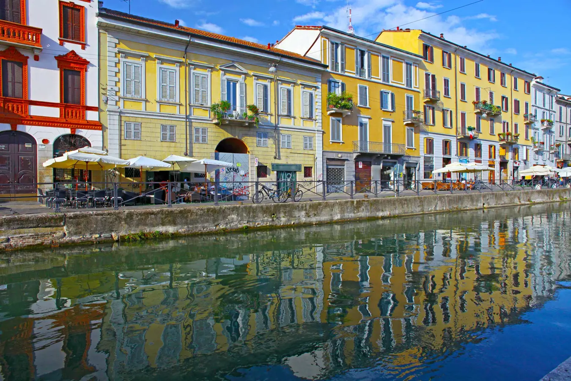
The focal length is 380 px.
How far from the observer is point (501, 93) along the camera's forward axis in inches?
1533

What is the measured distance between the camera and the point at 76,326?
4.89 meters

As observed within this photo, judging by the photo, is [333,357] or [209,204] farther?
[209,204]

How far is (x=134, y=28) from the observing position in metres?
17.3

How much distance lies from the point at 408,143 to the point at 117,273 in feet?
87.2

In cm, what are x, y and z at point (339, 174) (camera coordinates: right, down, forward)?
(365, -108, 2559)

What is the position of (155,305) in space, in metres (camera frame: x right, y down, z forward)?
(-1.96, 1.74, 5.68)

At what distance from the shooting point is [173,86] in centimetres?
1878

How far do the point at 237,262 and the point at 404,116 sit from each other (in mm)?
24799

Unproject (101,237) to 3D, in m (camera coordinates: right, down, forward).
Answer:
(-5.23, 1.33, 10.66)

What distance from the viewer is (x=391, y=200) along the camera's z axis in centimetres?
1748

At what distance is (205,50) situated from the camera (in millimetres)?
19734

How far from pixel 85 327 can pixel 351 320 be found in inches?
136

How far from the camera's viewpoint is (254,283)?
22.5 ft

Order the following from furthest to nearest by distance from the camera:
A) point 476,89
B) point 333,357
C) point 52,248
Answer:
point 476,89 → point 52,248 → point 333,357

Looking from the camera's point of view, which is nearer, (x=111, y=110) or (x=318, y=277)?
(x=318, y=277)

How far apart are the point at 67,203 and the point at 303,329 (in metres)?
10.4

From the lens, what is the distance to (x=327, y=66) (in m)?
24.2

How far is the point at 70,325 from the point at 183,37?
16810 millimetres

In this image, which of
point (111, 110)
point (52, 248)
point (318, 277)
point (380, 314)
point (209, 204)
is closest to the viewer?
point (380, 314)

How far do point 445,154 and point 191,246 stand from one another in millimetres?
28204

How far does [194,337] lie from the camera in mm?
4527

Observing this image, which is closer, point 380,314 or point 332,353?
point 332,353
